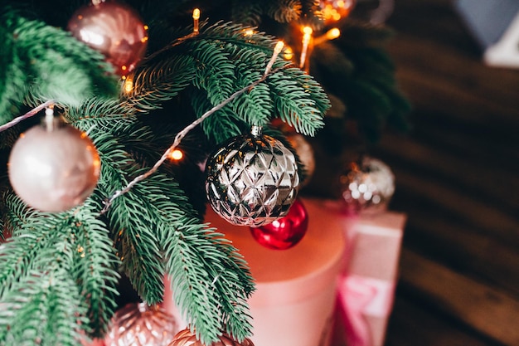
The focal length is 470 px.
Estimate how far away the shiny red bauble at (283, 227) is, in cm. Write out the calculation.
Endpoints: (257, 242), (307, 211)
True size ≈ 6.9 cm
Size in pixels = √((307 - 257)² + (242 - 211)²) = 59 px
Distance = focal length × true size / size in pixels = 470 × 6.9 / 59 = 55.0 cm
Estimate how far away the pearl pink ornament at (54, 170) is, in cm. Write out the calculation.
Endpoints: (54, 117), (54, 212)
True size ≈ 6.5 cm
Size in pixels = 212 - 117 = 95 px
Distance = focal length × true size / size in pixels = 470 × 6.5 / 95 = 32.2 cm
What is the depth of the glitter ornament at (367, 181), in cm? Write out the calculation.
Endpoints: (367, 155), (367, 213)
True size ≈ 9.7 cm
Size in pixels = 213 - 155 = 58 px
Distance = focal length × true size / size in pixels = 470 × 9.7 / 58 = 78.6 cm
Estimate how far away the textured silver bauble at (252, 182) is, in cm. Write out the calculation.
Endpoints: (252, 125), (252, 227)
True size ≈ 9.4 cm
Size in pixels = 227 - 125 = 102 px
Distance = focal length × true size / size in pixels = 470 × 9.4 / 102 = 43.3 cm
